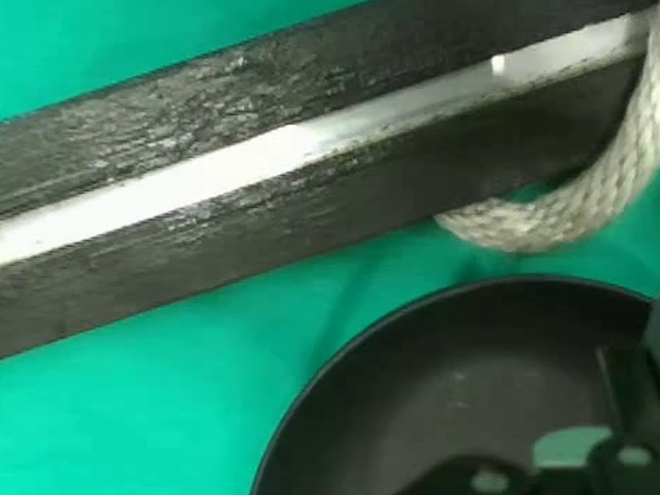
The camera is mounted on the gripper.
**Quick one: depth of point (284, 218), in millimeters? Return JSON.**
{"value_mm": 316}

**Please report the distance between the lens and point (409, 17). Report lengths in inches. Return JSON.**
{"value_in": 11.9}

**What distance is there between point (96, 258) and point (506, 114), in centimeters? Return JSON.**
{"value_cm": 13.2}

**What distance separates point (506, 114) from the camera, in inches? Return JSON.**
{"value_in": 12.0}

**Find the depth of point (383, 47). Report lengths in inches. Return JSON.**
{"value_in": 12.0}

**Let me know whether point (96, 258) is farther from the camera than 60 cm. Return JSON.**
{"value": false}

